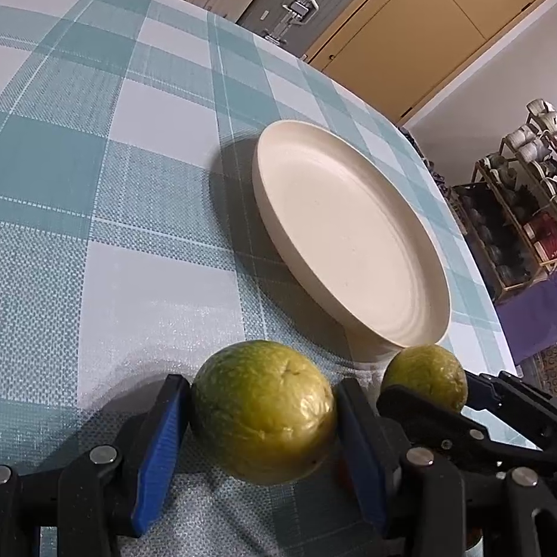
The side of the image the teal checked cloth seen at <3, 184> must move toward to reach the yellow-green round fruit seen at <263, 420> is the right.
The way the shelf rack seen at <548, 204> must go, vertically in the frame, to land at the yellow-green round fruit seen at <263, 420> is down.
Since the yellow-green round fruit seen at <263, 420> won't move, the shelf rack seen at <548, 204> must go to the left in the image to meet it.
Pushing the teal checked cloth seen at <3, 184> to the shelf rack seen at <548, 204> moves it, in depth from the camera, farther
